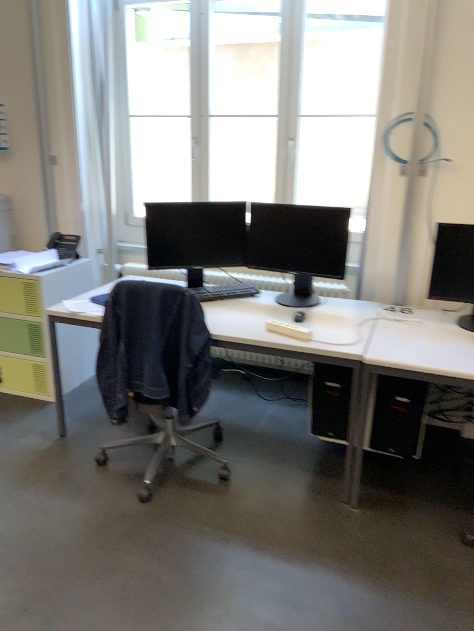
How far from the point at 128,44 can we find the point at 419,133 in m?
2.63

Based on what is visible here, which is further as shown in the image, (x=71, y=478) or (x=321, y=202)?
(x=321, y=202)

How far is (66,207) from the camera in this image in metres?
3.51

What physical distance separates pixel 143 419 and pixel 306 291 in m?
1.16

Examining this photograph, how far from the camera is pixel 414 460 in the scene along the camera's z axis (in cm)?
266

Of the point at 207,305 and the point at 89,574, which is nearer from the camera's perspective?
the point at 89,574

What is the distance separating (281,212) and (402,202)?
0.63 meters

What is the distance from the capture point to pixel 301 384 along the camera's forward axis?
3566 millimetres

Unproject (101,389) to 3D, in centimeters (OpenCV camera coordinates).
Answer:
(-62, 37, 242)

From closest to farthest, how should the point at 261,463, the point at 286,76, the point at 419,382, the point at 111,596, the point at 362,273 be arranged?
the point at 111,596 < the point at 419,382 < the point at 261,463 < the point at 362,273 < the point at 286,76

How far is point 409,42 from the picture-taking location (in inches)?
99.6

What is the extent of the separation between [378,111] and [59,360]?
2.38m

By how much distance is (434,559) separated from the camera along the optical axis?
81.1 inches

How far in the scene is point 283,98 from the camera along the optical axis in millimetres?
3334

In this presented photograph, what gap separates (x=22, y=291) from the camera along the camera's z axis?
10.3 feet

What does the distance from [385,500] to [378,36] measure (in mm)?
2310

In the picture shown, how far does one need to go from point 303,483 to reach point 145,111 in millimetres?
3130

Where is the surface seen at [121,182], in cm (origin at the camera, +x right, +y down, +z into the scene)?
(-84, -92, 385)

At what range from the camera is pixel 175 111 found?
12.2ft

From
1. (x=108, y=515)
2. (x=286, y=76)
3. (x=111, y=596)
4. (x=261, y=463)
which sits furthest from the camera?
(x=286, y=76)

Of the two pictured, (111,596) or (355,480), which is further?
(355,480)

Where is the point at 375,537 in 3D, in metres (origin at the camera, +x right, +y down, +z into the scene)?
(0.57, 0.94, 2.17)

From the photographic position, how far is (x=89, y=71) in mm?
3525
